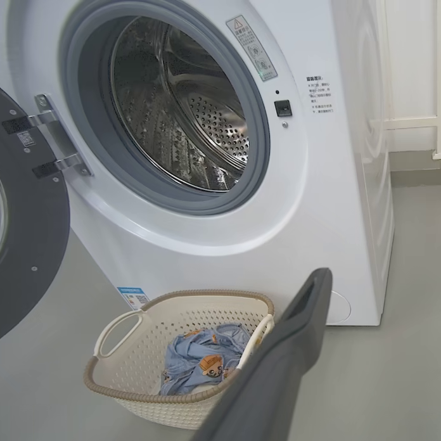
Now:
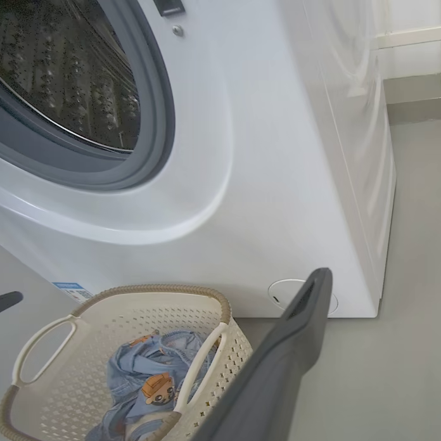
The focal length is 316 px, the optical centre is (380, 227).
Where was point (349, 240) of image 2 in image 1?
[366, 257]
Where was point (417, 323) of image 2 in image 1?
[409, 333]
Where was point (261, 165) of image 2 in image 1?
[317, 202]
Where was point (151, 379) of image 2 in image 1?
[207, 357]
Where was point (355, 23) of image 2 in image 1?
[376, 119]
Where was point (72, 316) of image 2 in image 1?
[141, 310]
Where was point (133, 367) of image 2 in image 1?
[188, 351]
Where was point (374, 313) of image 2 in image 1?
[378, 323]
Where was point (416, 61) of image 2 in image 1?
[413, 140]
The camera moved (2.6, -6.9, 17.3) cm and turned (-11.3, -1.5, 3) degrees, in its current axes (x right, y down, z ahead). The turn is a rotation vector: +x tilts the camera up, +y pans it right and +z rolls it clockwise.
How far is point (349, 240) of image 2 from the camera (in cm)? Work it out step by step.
Match in image 1: (366, 257)
Lens distortion: small
Corrected for the turn = (366, 257) rotated by (11.3, 1.5, -3) degrees = (374, 195)
Shift in y = 195 − 240 = -45 px
Pixels from centre = 195 − 227 = -32 px
Depth = (focal length × move down − pixels from centre × move ahead) ÷ shift = (316 × (-6.9) − (-32) × 17.3) ÷ (-45) = (-2180.4 − (-553.6)) ÷ (-45) = -1626.8 ÷ (-45) = 36.2 cm
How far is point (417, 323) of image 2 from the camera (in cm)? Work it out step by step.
Match in image 1: (409, 333)
Lens distortion: small
Corrected for the turn = (409, 333) rotated by (11.3, 1.5, -3) degrees = (420, 266)
Shift in y = 266 − 323 = -57 px
Pixels from centre = 266 − 227 = 39 px
Depth = (focal length × move down − pixels from centre × move ahead) ÷ shift = (316 × (-6.9) − 39 × 17.3) ÷ (-57) = (-2180.4 − 674.7) ÷ (-57) = -2855.1 ÷ (-57) = 50.1 cm
